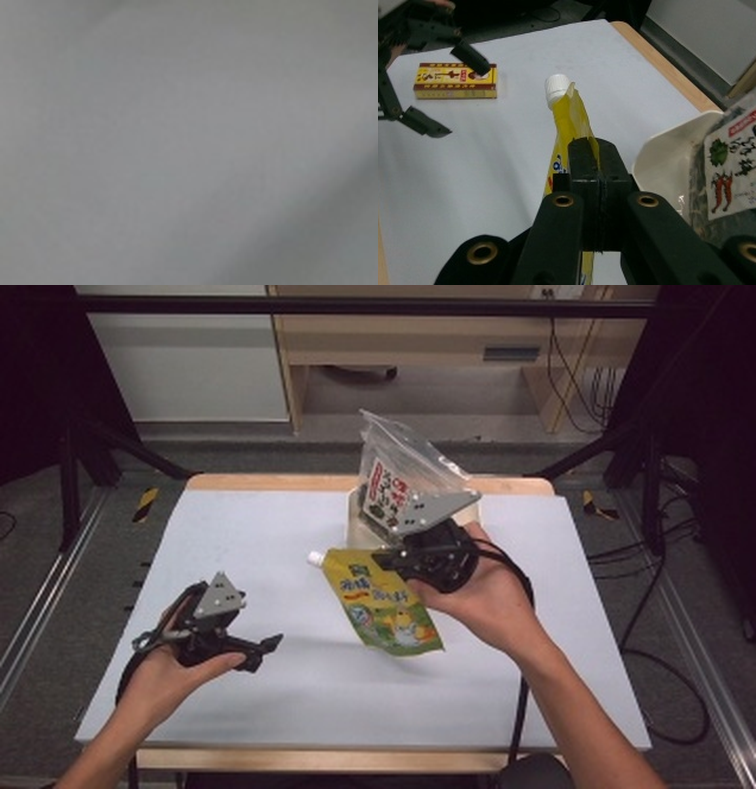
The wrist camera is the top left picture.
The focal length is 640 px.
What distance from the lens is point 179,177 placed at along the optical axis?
23.4 cm

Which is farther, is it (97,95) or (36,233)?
(97,95)

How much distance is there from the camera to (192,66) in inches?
10.31

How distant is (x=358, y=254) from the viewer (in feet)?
0.699

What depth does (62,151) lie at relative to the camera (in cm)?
24.4

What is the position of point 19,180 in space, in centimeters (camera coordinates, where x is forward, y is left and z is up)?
(23.8, 6.5, -1.5)

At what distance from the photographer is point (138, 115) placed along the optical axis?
9.86 inches

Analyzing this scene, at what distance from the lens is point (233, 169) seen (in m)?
0.234

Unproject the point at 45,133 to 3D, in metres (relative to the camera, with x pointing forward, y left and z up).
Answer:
(0.249, 0.057, 0.003)

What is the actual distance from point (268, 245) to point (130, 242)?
4.8 cm

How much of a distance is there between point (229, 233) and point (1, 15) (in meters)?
0.148

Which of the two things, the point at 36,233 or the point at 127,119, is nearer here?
the point at 36,233

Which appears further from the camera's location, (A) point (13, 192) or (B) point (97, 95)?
(B) point (97, 95)

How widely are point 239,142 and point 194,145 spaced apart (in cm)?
1.6

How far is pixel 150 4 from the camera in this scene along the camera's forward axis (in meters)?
0.283

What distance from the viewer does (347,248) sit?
0.703ft

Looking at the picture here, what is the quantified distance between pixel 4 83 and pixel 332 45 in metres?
0.136

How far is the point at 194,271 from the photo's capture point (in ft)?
0.700

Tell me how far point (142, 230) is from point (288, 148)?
0.062 meters

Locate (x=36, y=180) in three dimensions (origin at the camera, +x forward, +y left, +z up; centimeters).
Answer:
(23.8, 5.8, -1.5)

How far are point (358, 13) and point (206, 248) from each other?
122 mm
